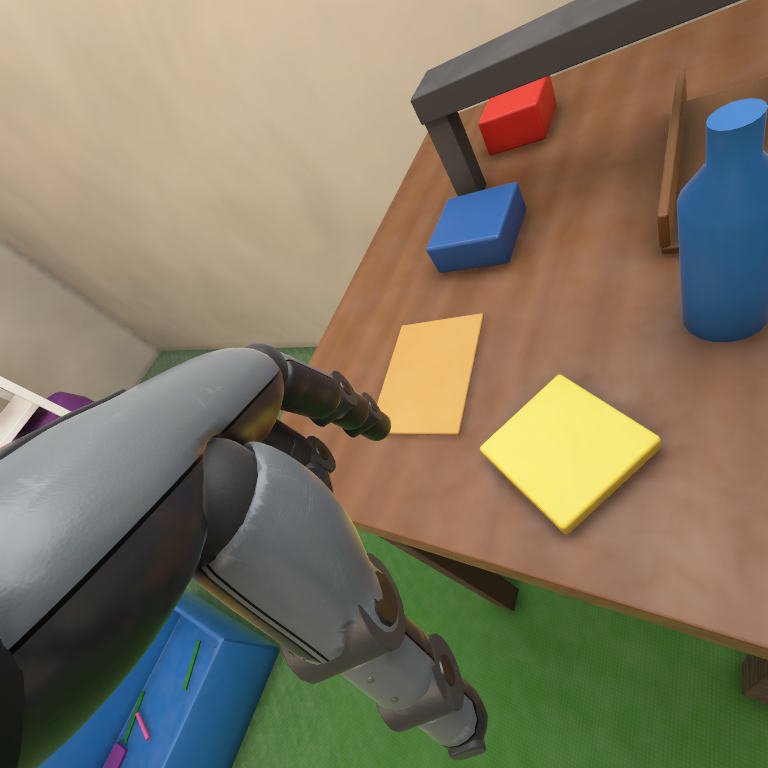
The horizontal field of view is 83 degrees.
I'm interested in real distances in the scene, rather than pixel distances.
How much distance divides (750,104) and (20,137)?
1.955m

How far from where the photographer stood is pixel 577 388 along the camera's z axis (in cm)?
33.3

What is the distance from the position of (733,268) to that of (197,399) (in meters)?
0.310

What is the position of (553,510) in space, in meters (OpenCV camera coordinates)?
(0.115, 0.086, 0.293)

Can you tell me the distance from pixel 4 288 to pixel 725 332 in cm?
297.8

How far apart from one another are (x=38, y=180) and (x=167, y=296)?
636 mm

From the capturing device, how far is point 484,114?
58.2cm

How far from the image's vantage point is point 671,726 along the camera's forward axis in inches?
30.01

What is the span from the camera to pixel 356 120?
937 millimetres

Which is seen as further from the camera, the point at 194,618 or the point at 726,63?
the point at 194,618

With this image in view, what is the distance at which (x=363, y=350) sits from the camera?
517 millimetres

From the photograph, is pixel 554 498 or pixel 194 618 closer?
pixel 554 498

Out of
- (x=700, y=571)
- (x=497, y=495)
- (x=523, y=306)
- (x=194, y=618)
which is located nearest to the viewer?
(x=700, y=571)

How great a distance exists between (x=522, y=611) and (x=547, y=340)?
82.5 cm

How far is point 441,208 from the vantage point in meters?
0.603

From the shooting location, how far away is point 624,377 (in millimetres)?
334

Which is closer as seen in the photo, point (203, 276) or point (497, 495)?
point (497, 495)

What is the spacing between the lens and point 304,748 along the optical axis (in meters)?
1.053

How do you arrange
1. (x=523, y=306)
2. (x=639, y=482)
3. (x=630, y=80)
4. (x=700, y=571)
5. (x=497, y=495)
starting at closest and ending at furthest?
1. (x=700, y=571)
2. (x=639, y=482)
3. (x=497, y=495)
4. (x=523, y=306)
5. (x=630, y=80)

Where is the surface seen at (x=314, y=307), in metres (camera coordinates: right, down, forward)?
(-0.271, -0.299, 1.684)

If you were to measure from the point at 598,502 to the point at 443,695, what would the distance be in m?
0.220

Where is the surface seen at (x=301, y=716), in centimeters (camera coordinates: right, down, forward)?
(-21.0, 84.8, 109.9)

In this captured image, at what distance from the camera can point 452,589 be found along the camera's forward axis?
108.1 centimetres
